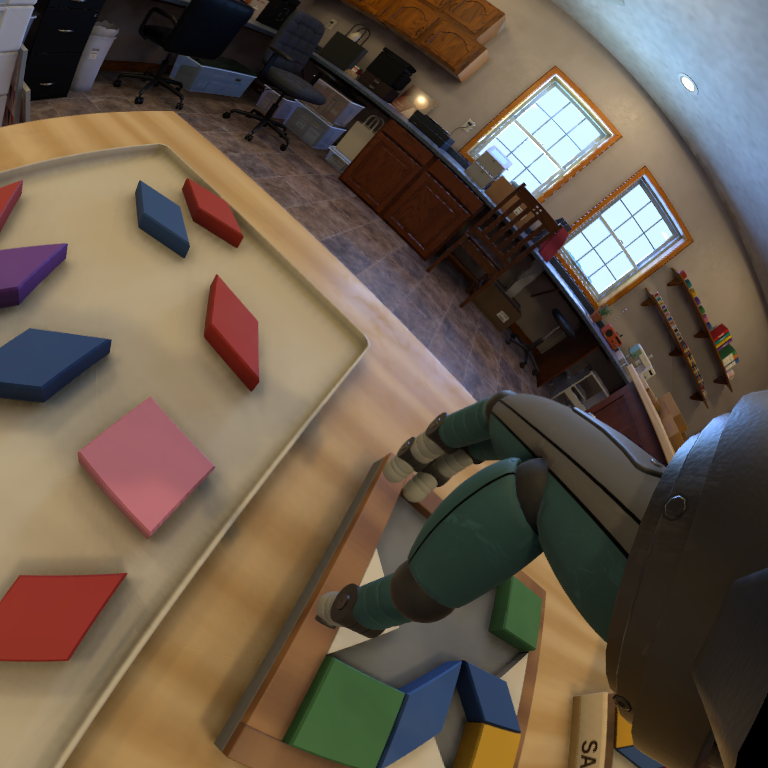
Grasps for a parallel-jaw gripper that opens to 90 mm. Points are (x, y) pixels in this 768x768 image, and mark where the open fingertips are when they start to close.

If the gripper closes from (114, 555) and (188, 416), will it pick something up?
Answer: Yes

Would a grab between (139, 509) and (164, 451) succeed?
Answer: No

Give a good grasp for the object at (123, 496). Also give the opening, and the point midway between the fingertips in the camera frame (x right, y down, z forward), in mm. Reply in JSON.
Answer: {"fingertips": [[100, 416], [195, 521]], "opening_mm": 74, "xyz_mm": [-120, 43, 154]}

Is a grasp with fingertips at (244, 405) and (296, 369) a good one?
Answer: No

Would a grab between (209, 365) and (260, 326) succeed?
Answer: Yes

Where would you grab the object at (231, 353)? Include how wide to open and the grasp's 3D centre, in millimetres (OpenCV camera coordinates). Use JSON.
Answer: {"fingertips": [[186, 357], [258, 310]], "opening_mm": 81, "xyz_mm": [-110, -37, 238]}

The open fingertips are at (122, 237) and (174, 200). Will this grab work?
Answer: Yes

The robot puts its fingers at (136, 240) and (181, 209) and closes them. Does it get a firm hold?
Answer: Yes

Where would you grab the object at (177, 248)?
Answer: [[117, 217], [197, 234]]

